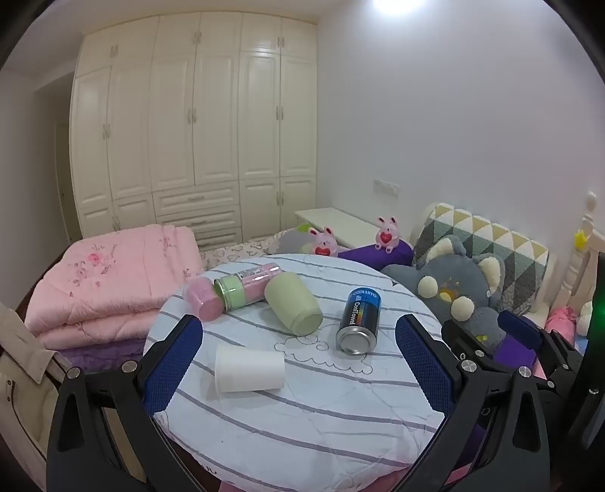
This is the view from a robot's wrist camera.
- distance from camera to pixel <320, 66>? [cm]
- That's 176.7 centimetres.
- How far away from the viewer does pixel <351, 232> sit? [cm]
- Its depth is about 155.3 centimetres.
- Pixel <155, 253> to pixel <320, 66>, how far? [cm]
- That's roughly 218.1 centimetres.
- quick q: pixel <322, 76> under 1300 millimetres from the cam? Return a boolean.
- False
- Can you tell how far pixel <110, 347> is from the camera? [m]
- I'd say 0.662 metres.
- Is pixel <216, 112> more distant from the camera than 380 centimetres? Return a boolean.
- False
